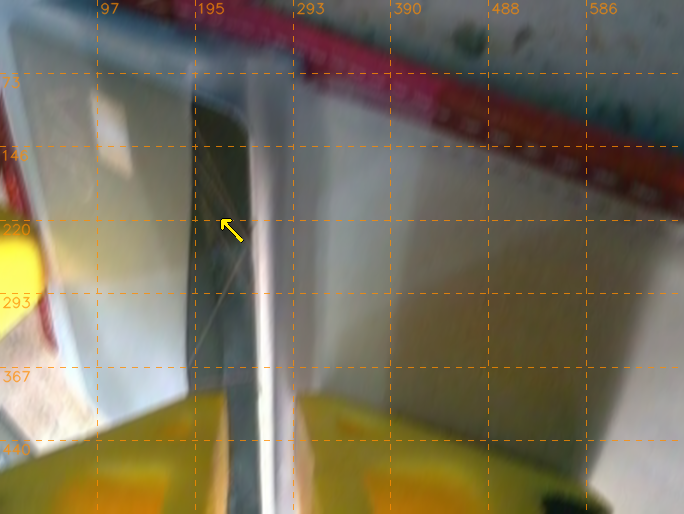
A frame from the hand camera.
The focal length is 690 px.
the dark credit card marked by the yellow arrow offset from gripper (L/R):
Left by 0.005 m.
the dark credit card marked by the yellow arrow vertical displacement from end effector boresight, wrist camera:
Up by 0.029 m.
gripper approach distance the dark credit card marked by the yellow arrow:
0.006 m.
